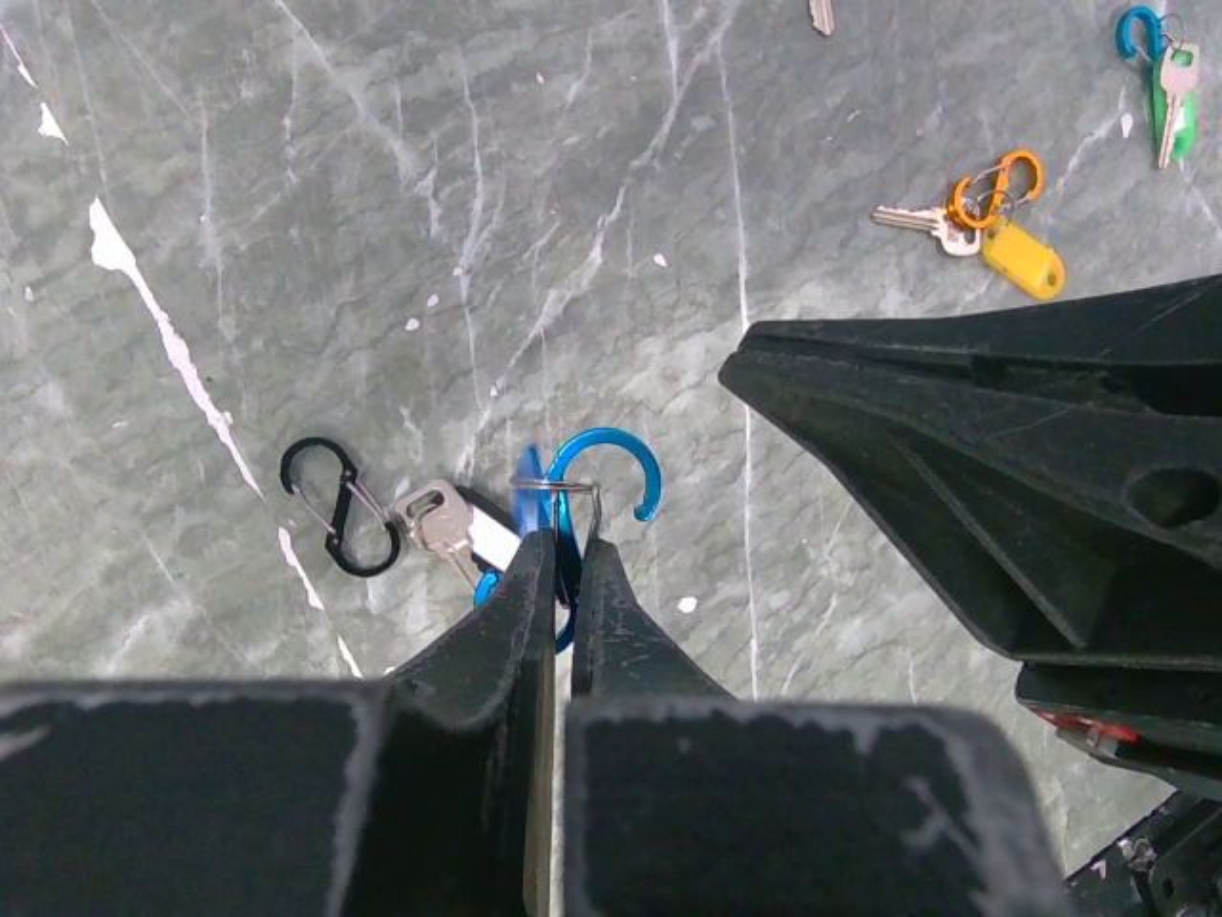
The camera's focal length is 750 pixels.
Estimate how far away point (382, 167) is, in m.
0.248
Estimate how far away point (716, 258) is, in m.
0.285
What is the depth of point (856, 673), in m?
0.316
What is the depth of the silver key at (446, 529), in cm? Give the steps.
Real size ~ 3.8 cm
Opposite edges: (414, 491), (482, 573)
Apparent size = sqrt((482 - 414)**2 + (573 - 491)**2) = 107 px
Depth = focal length * real size / apparent size = 750 * 3.8 / 107 = 26.6 cm
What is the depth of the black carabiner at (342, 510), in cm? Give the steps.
Real size ~ 5.2 cm
Opposite edges: (296, 441), (383, 570)
Apparent size = sqrt((383 - 296)**2 + (570 - 441)**2) = 156 px
Depth = focal length * real size / apparent size = 750 * 5.2 / 156 = 25.0 cm
